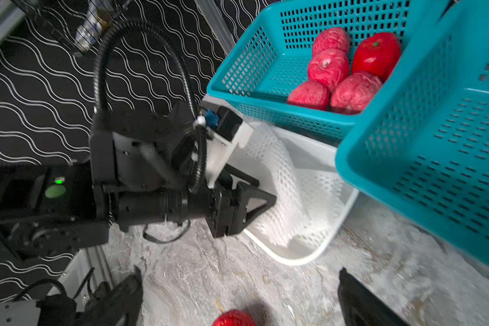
For the tool tip to get to the red apple located at [328, 68], move it fifteen centimetres to the right, nine centimetres up and thirty-two centimetres forward.
